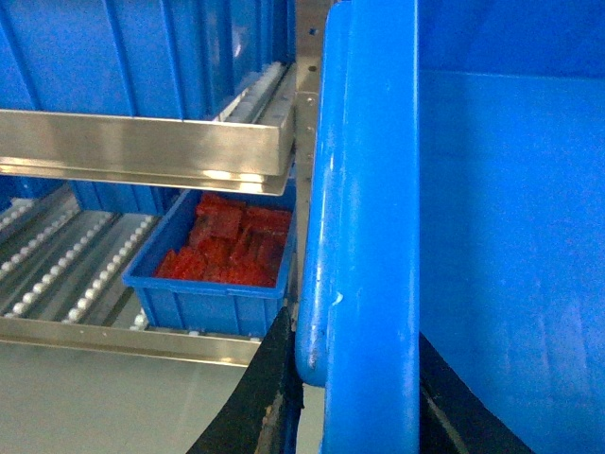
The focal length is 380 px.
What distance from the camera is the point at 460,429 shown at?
6.1 cm

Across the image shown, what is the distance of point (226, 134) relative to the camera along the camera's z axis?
0.51 metres

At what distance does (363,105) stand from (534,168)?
0.725 ft

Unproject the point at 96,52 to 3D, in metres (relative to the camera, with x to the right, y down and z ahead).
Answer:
(-0.253, -0.218, 0.452)

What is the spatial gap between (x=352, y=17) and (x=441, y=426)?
0.08 metres

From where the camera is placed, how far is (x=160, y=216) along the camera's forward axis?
113.5 cm

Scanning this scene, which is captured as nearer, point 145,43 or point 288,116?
point 145,43

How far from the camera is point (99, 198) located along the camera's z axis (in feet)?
3.64

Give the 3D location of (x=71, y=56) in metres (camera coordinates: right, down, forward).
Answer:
(-0.287, -0.217, 0.458)

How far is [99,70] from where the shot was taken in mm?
466

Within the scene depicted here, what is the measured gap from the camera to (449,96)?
263 mm

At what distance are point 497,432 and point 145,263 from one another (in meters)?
0.92

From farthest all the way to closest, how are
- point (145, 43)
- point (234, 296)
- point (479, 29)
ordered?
point (234, 296) > point (145, 43) > point (479, 29)

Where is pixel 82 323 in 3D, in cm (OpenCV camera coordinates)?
(-54.2, 20.7, 91.0)

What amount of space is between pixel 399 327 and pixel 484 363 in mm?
184

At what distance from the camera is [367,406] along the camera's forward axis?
63 millimetres

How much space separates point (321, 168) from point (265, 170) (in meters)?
0.47

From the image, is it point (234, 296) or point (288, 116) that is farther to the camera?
point (234, 296)

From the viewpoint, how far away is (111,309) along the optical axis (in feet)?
3.10

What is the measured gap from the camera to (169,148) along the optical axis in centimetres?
52.2

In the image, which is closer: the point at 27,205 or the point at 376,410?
the point at 376,410

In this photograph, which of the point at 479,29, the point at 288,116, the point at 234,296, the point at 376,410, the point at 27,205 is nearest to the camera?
the point at 376,410

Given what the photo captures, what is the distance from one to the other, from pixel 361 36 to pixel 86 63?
50.3 centimetres
